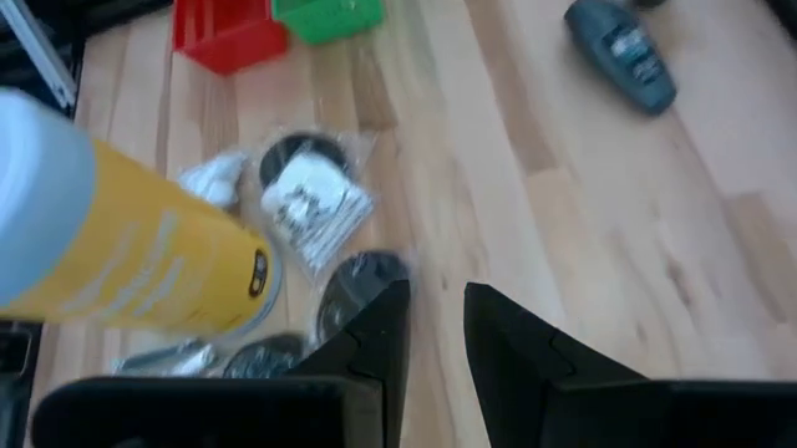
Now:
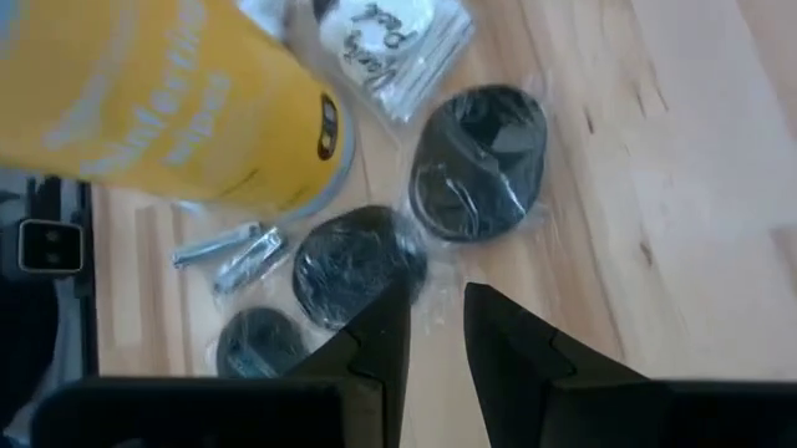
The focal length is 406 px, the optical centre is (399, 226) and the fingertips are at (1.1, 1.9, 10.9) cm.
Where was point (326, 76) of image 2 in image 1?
[263, 232]
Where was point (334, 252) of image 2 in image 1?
[256, 367]
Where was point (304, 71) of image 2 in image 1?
[244, 234]
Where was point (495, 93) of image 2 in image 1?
[381, 257]
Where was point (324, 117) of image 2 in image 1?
[256, 267]
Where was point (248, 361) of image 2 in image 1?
out of view
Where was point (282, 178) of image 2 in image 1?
[219, 311]
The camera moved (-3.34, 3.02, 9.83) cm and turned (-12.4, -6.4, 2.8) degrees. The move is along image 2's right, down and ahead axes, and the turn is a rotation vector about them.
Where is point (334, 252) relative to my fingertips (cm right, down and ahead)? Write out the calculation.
Same point in image 1: (256, 367)
Lens distortion: small, but there's too little parallax to triangulate reliably
Depth by eye ≈ 26.6 cm
Right of the camera = (x - centre x) · depth / focal length = (334 - 399) · 26.6 / 406 = -4.3 cm
Down from the camera = (y - centre y) · depth / focal length = (252 - 226) · 26.6 / 406 = 1.7 cm
Offset = (right, down, depth) - fingertips = (-4.3, 1.7, 26.6) - (1.1, 1.9, 10.9) = (-5.4, -0.2, 15.7) cm
Would closing now pinch that exact spot? no
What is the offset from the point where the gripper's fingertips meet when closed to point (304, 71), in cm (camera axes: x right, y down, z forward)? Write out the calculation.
Same point in image 1: (244, 234)
Lens distortion: small
With the camera's turn undone = (244, 234) rotated by (12.4, 6.4, -2.8) degrees = (290, 153)
Disparity in y = 153 - 71 = 82 px
Pixels from centre = 153 - 226 = -73 px
Depth = (focal length · move down - pixels from centre · move ahead) / disparity = (406 · 3.02 - (-73) · 9.83) / 82 = (1226.12 - (-717.59)) / 82 = 1943.71 / 82 = 23.7 cm
Right of the camera = (x - centre x) · depth / focal length = (304 - 399) · 23.7 / 406 = -5.5 cm
Down from the camera = (y - centre y) · depth / focal length = (71 - 226) · 23.7 / 406 = -9.0 cm
Offset = (right, down, depth) - fingertips = (-5.5, -9.0, 23.7) - (1.1, 1.9, 10.9) = (-6.6, -10.9, 12.8) cm
Would closing now pinch that exact spot? no
